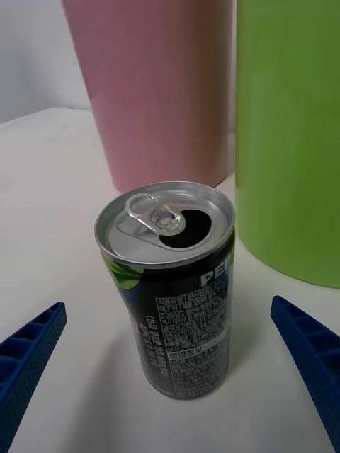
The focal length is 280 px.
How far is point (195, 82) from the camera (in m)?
0.24
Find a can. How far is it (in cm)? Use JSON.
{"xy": [173, 283], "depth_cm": 8.9}
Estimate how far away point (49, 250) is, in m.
0.26
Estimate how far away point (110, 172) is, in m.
0.33
